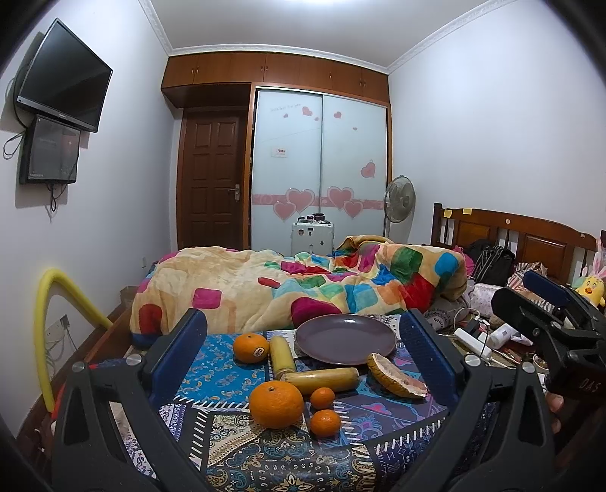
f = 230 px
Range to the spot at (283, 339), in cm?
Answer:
40.1 centimeters.
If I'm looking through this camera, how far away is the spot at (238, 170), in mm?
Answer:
2658 millimeters.
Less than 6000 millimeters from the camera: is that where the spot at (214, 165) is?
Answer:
Yes.
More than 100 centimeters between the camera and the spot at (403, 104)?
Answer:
Yes.
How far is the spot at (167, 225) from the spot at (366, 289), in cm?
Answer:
258.0 centimeters.
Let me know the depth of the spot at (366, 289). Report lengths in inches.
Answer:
31.9 inches.
